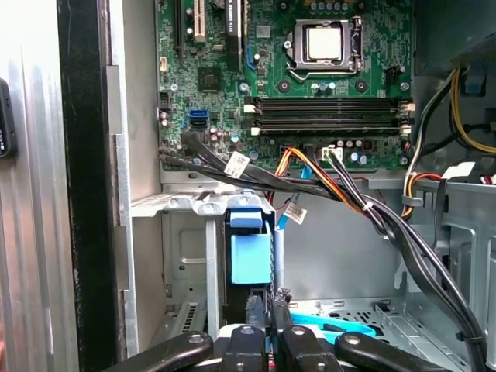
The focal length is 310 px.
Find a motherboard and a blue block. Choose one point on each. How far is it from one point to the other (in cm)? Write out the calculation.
Motherboard: pixel (264, 77), depth: about 29.2 cm
Blue block: pixel (250, 249), depth: about 16.2 cm
Offset in the image plane: about 14.0 cm
Depth offset = 29.2 - 16.2 = 13.0 cm
Distance = sqrt(offset in the image plane^2 + depth offset^2) = sqrt(14.0^2 + 13.0^2) = 19.1 cm
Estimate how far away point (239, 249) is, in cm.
16.2
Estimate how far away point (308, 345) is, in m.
0.097
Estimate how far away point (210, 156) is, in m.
0.235
